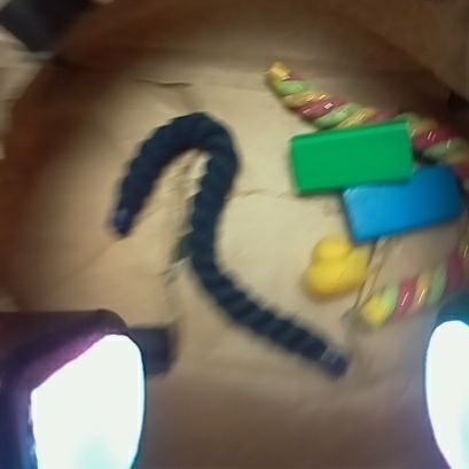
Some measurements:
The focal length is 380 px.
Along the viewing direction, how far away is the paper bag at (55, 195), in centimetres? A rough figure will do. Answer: 22 cm
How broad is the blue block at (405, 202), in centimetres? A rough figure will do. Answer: 3 cm
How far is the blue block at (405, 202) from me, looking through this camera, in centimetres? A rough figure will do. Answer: 21 cm
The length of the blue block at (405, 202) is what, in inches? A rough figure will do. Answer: 3 in
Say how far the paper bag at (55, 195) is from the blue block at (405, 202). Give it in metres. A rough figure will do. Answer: 0.21 m
